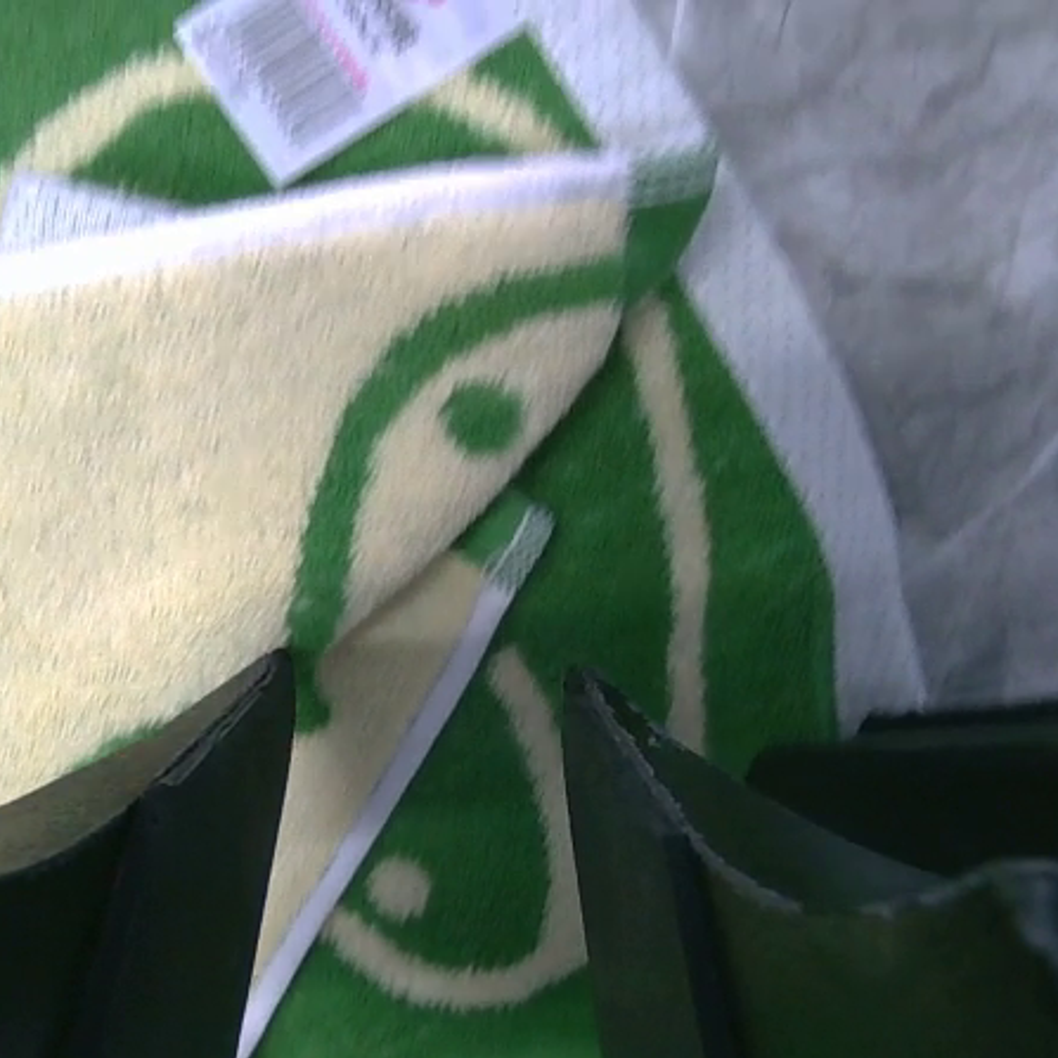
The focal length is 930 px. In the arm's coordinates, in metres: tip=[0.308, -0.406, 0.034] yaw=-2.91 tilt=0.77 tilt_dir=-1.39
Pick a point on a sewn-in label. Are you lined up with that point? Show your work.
Sewn-in label: pixel (306, 72)
Spot straight below the gripper: (425, 661)
Gap right in the image ~ -0.020 m
Gap up in the image ~ 0.099 m
Image right, in the arm's axes = (cos(yaw), sin(yaw)) = (cos(-2.91), sin(-2.91)) = (-0.973, -0.230)
Image up, in the arm's axes = (-sin(yaw), cos(yaw)) = (0.230, -0.973)
Move = gap right * image right + gap up * image up = -0.020 * (-0.973, -0.230) + 0.099 * (0.230, -0.973) = (0.042, -0.092) m
Goal = tip + move = (0.308, -0.406) + (0.042, -0.092) = (0.350, -0.498) m
Distance to move = sqrt(0.042**2 + (-0.092)**2) = 0.101 m
Lined up (within 0.02 m)? 0.101 >= 0.02, so no
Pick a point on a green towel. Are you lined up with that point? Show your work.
Green towel: pixel (715, 569)
Spot straight below the gripper: (425, 661)
Gap right in the image ~ 0.051 m
Gap up in the image ~ 0.018 m
Image right, in the arm's axes = (cos(yaw), sin(yaw)) = (cos(-2.91), sin(-2.91)) = (-0.973, -0.230)
Image up, in the arm's axes = (-sin(yaw), cos(yaw)) = (0.230, -0.973)
Move = gap right * image right + gap up * image up = 0.051 * (-0.973, -0.230) + 0.018 * (0.230, -0.973) = (-0.045, -0.029) m
Goal = tip + move = (0.308, -0.406) + (-0.045, -0.029) = (0.263, -0.435) m
Distance to move = sqrt((-0.045)**2 + (-0.029)**2) = 0.054 m
Lined up (within 0.02 m)? 0.054 >= 0.02, so no
